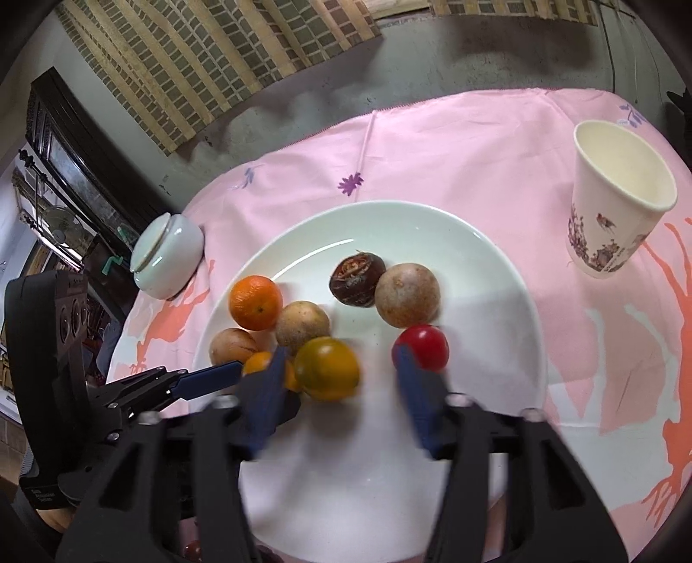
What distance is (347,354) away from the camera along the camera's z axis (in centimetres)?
14.7

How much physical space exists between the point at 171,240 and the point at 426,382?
0.369m

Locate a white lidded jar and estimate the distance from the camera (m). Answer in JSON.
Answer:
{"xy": [168, 260], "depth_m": 0.315}

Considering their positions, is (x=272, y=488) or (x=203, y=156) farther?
(x=203, y=156)

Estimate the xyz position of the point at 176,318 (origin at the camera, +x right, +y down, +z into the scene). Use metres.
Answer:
(-0.230, 0.048, 0.314)

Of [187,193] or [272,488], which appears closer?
[272,488]

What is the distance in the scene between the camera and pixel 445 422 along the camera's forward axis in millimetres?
73

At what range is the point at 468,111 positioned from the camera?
0.245 meters

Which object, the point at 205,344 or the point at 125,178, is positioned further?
the point at 125,178

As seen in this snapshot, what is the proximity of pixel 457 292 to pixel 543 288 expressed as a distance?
0.061m

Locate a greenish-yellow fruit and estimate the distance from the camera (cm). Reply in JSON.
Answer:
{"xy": [326, 368], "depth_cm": 14.1}

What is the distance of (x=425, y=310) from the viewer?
0.150 m

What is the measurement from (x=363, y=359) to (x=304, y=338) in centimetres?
4.2

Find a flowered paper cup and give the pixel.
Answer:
(614, 216)

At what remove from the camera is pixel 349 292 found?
18.3cm

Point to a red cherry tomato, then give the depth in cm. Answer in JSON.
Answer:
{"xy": [421, 346], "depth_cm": 13.1}

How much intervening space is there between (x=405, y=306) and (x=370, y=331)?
0.130 feet

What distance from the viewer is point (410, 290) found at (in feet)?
0.490

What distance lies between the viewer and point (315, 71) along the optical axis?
24.32 inches

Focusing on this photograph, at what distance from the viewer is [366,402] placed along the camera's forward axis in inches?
6.12

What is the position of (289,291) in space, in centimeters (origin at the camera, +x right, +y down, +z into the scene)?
(-4.6, 0.7, 23.1)
